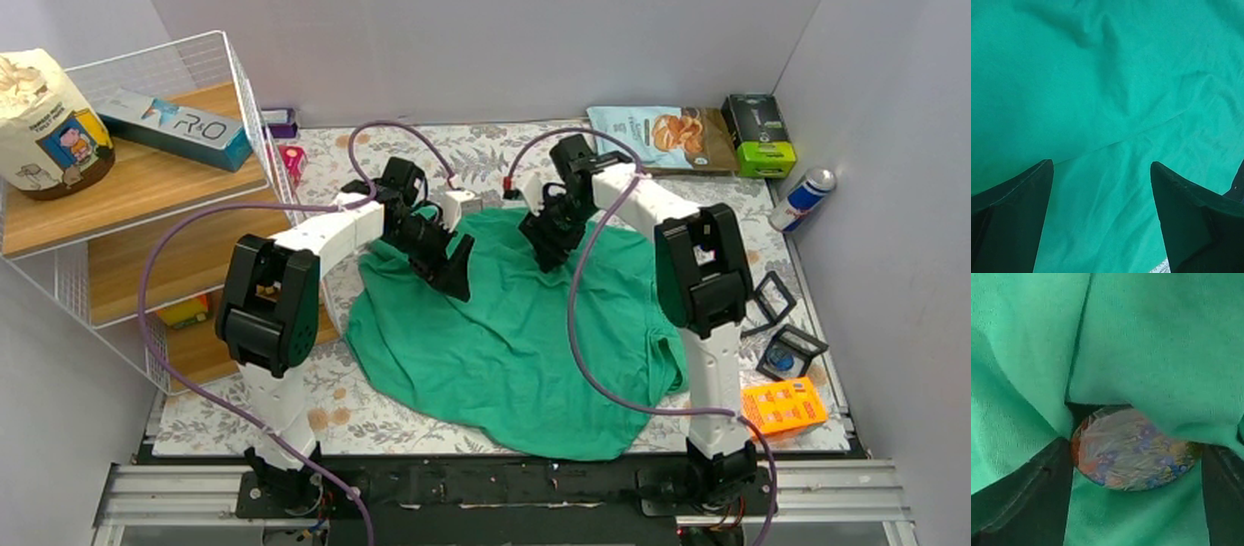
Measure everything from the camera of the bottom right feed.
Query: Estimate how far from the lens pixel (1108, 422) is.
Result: ~13.4 cm
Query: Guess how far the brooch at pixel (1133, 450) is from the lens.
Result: ~13.7 cm
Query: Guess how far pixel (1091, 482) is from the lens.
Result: ~15.6 cm
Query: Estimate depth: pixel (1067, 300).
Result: ~12.2 cm
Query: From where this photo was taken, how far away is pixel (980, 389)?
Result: ~14.3 cm
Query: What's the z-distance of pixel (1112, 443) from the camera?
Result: ~13.6 cm
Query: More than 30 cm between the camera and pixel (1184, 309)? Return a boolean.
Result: False
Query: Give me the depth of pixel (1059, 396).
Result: ~13.7 cm
